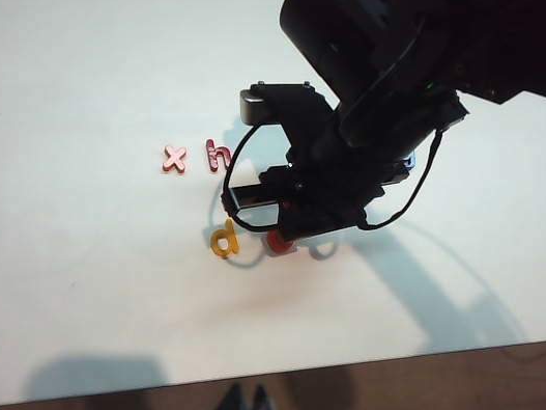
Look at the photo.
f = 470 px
Q: Estimate depth: pixel (295,187). [m] Roughly is fine.
A: 0.33 metres
Q: How much farther off is pixel (12,310) than pixel (339,166), in m? Roughly is fine.
A: 0.06 metres
Q: Pixel (254,190) and pixel (217,97): which is further from the camera?
A: Pixel (217,97)
Q: If I'm looking through this camera, how far away is pixel (389,113), in m? Roughly is fine.
A: 0.26 metres
Q: Say the depth of pixel (542,62). [m] Roughly is fine.
A: 0.18 metres
